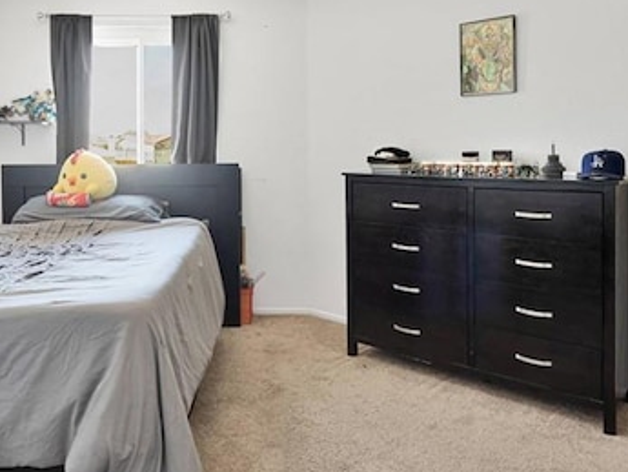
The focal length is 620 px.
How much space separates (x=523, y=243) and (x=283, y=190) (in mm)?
1927

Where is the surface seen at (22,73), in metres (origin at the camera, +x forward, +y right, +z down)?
(4.11, -1.99, -1.11)

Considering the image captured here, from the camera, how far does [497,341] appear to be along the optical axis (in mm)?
2924

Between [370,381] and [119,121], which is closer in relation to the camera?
[370,381]

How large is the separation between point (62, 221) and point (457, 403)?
7.40 ft

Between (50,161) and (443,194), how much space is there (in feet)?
8.97

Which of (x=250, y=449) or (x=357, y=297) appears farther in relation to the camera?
(x=357, y=297)

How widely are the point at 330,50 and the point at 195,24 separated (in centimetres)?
93

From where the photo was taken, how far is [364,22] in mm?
3824

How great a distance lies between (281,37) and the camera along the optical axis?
414 centimetres

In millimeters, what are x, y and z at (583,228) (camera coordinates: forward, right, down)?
(2588, 1120, -35)

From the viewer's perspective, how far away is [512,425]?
266cm

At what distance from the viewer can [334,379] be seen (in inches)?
124

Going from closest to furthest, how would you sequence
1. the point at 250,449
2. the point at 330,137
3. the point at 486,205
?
the point at 250,449, the point at 486,205, the point at 330,137

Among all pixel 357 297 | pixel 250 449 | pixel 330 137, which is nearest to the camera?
pixel 250 449

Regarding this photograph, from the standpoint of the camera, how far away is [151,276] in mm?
2212

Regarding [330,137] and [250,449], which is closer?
[250,449]

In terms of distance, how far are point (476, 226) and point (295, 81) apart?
184cm

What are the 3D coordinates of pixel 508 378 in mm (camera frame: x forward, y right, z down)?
(2906, 893, 645)

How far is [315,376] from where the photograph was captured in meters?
3.21

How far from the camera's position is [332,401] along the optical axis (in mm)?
2894

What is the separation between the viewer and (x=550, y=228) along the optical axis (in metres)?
2.68

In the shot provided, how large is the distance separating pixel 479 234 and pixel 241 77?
210 cm
